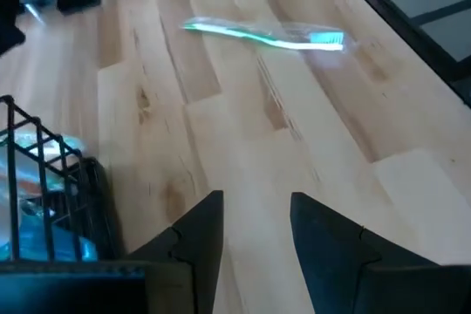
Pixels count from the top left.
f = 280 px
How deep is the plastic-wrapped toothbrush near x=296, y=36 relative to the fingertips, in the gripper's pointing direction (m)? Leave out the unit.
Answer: 0.226
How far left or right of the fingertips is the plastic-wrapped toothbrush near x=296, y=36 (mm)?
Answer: 59 to the right
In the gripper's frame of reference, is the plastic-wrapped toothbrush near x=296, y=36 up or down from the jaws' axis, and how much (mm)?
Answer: 76 up
